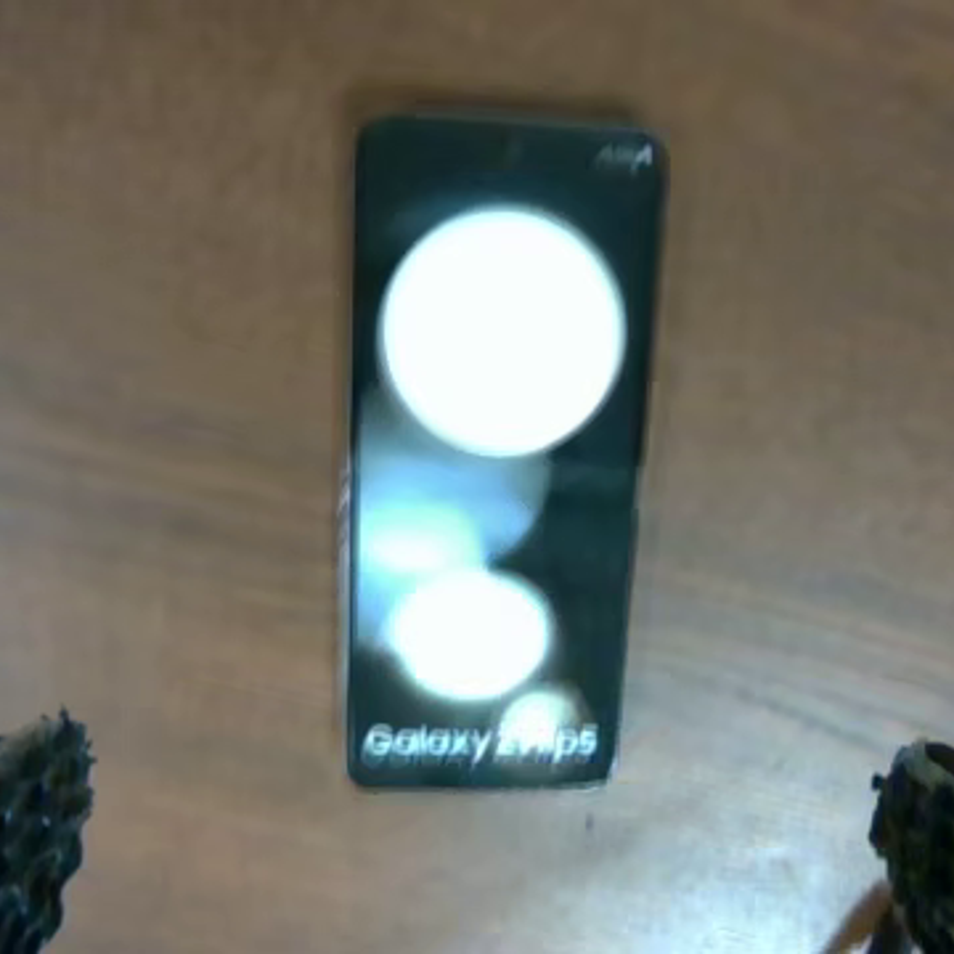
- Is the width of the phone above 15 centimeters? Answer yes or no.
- no
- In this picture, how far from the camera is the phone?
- 21.2 centimeters
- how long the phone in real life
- 16.8 centimeters
